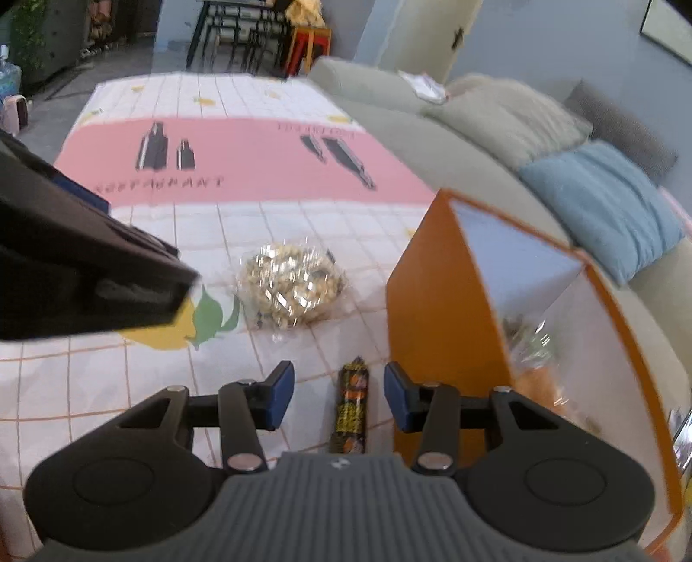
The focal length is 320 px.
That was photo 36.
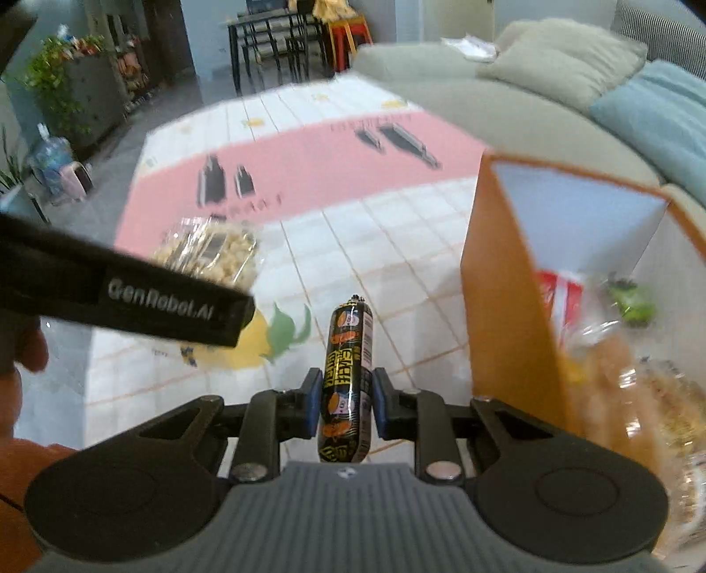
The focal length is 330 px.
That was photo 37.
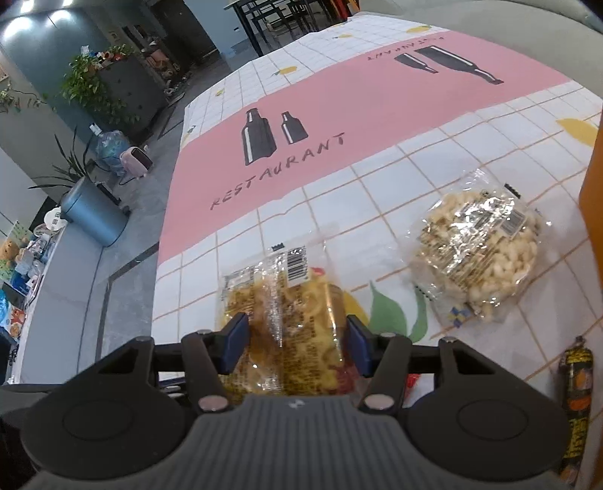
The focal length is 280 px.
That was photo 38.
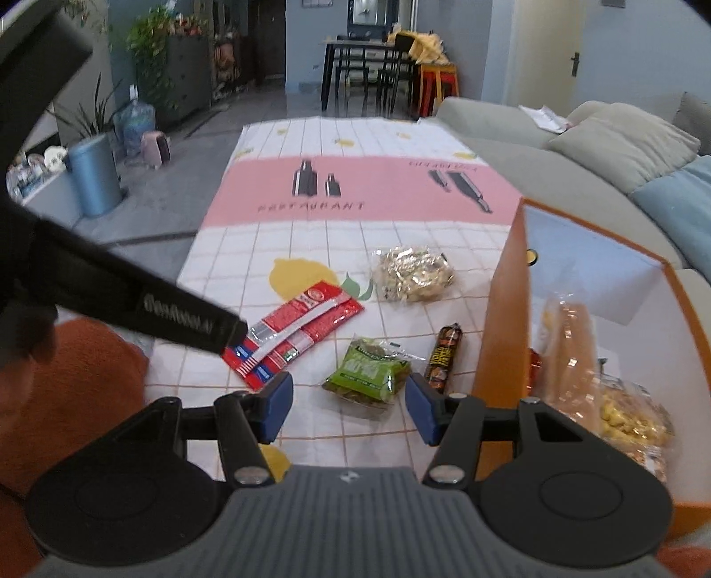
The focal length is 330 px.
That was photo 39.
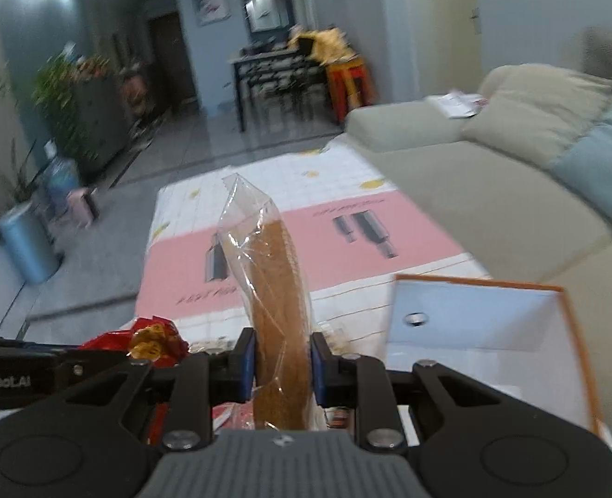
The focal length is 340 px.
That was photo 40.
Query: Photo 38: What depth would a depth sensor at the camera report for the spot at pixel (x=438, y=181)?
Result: About 194 millimetres
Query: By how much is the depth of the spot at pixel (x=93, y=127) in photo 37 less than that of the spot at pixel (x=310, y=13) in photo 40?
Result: 1667 millimetres
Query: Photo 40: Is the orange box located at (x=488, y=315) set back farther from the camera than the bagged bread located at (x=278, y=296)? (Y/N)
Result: Y
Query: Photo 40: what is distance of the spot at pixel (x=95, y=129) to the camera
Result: About 2596 millimetres
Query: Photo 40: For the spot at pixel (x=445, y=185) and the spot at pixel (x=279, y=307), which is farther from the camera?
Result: The spot at pixel (x=445, y=185)
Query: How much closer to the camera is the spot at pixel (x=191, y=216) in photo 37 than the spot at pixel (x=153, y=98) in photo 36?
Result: 117 millimetres
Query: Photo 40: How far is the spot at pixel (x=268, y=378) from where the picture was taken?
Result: About 118 millimetres
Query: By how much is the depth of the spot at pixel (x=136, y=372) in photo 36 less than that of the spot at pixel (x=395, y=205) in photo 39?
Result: 330 millimetres
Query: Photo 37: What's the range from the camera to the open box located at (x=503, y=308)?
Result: About 169 millimetres
